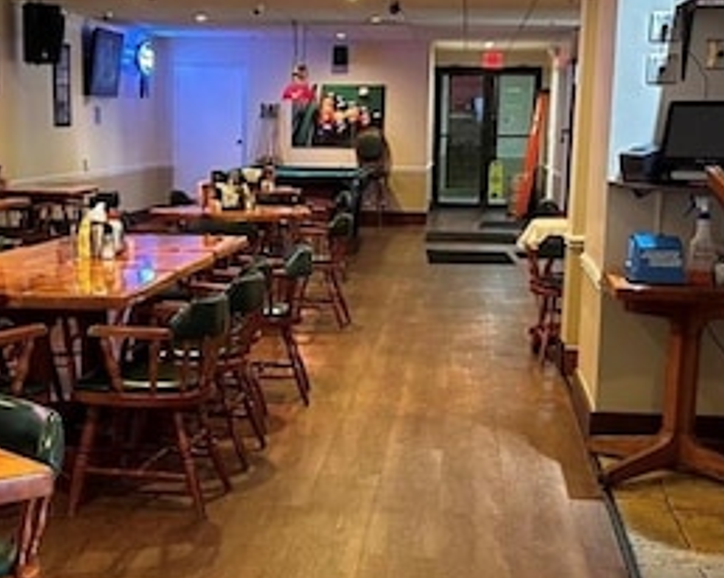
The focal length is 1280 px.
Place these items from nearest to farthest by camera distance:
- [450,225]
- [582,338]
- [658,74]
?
[658,74] < [582,338] < [450,225]

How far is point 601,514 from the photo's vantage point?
4693mm

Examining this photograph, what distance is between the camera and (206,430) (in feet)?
16.4

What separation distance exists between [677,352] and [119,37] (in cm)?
1178

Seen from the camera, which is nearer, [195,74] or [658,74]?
[658,74]

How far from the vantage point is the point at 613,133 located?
18.7 ft

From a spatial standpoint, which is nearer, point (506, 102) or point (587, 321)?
point (587, 321)

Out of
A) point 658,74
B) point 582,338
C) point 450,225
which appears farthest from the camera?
point 450,225

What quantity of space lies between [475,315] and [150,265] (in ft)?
14.0

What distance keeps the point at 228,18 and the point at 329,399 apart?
30.7 feet

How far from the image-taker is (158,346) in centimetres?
493

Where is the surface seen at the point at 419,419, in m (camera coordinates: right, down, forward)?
(0.28, 0.64, 6.23)

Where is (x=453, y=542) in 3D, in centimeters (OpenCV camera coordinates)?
(32, 88, 436)

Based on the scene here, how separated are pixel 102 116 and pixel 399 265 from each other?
4759 mm

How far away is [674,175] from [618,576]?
1952 mm

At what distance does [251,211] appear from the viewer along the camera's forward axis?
30.5 ft

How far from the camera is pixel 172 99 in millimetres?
18698

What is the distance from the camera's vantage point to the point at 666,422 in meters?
5.16

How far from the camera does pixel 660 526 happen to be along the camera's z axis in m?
4.53

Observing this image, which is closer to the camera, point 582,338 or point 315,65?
point 582,338

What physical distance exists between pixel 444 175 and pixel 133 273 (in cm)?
1418

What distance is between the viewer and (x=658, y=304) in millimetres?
5024

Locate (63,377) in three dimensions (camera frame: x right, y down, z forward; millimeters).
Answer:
(-1568, 468, 6692)
